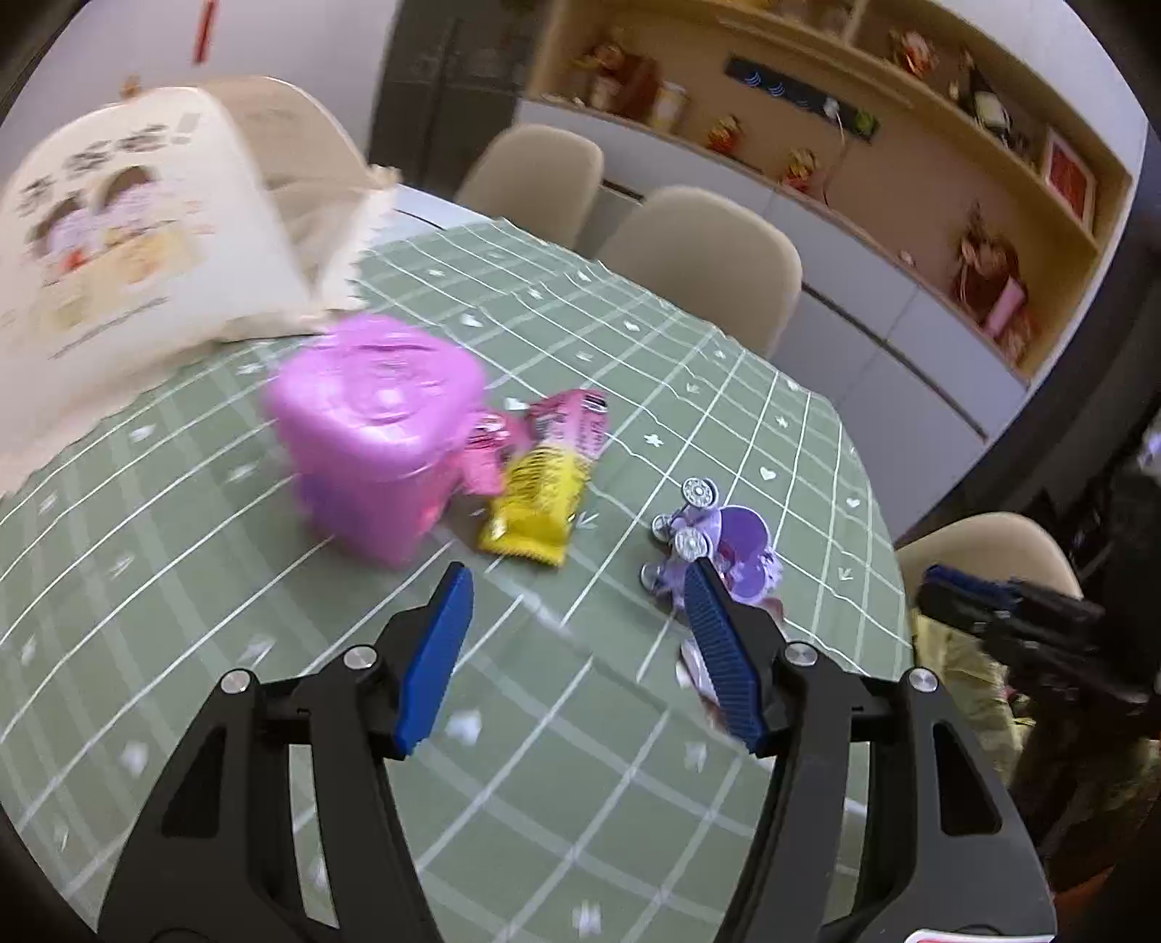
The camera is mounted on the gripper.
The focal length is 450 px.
Euclidean the yellow wrapper seen at (537, 508)–the pink lidded bin seen at (376, 428) (cm) = 10.7
width of the yellow wrapper (cm) = 4.6
depth reading for the lilac toy carriage (cm) = 25.1
